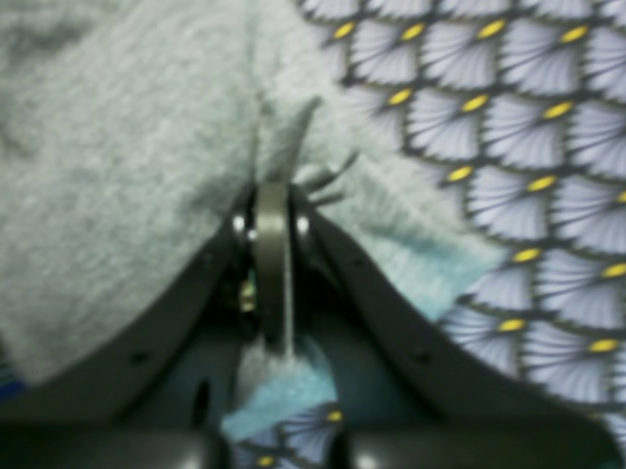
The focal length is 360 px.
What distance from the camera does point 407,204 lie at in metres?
0.141

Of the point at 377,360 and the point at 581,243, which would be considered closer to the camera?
the point at 377,360

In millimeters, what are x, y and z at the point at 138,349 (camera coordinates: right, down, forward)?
(-29, 19, 58)

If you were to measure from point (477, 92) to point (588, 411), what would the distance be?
121 millimetres

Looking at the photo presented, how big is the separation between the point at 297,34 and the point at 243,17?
0.078 feet

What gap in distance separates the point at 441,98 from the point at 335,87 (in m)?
0.041

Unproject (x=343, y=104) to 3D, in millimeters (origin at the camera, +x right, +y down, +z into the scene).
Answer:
(12, -52, 146)

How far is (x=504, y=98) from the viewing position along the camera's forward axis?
5.43 inches

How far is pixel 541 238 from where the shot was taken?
13.6 cm

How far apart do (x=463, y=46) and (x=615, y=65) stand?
51mm

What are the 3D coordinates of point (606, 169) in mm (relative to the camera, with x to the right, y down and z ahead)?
(102, -23, 133)

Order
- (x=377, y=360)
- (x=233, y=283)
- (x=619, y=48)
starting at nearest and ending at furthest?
1. (x=377, y=360)
2. (x=233, y=283)
3. (x=619, y=48)

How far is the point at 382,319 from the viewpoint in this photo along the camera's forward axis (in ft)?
0.220

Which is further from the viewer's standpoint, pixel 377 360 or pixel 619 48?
pixel 619 48

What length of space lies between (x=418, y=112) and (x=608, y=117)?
6.3 centimetres

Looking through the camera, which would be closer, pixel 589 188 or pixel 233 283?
pixel 233 283

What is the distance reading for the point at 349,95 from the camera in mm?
147

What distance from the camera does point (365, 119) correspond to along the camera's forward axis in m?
0.146

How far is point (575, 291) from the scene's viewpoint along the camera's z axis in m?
0.134

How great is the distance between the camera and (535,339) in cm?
13.6

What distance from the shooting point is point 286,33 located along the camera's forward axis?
0.150 m

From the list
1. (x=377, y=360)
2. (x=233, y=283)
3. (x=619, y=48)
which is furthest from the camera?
(x=619, y=48)
